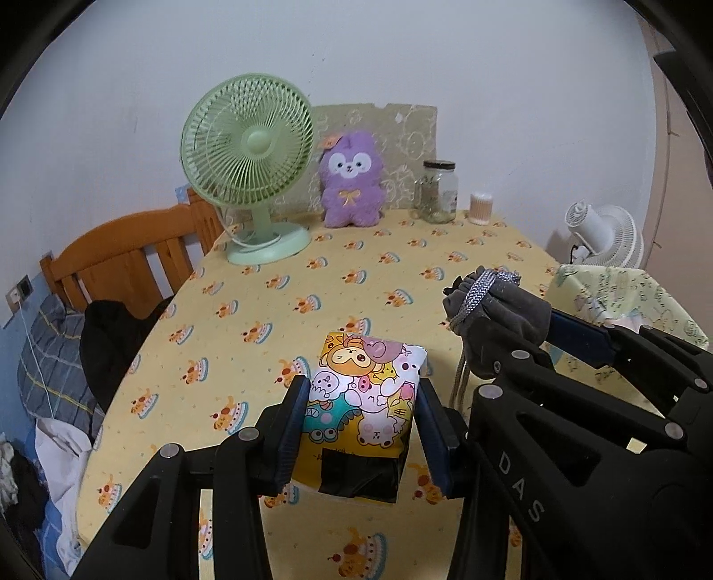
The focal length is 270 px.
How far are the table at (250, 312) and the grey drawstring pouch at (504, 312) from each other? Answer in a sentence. Measured in 3D, the distance from the table at (250, 312) to the grey drawstring pouch at (504, 312) is 31.0 centimeters.
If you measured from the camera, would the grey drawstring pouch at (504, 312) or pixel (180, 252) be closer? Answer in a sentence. In the comparison between the grey drawstring pouch at (504, 312) and pixel (180, 252), the closer to the camera is the grey drawstring pouch at (504, 312).
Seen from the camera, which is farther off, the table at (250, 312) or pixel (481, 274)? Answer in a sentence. Out of the table at (250, 312) and pixel (481, 274), the one further from the camera is the table at (250, 312).
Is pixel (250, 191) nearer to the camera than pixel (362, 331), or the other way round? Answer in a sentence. Looking at pixel (362, 331) and pixel (250, 191), the camera sits closer to pixel (362, 331).
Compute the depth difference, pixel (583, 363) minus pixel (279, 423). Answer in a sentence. Relative to the camera, pixel (583, 363) is deeper than pixel (279, 423) by 9.5 centimeters.
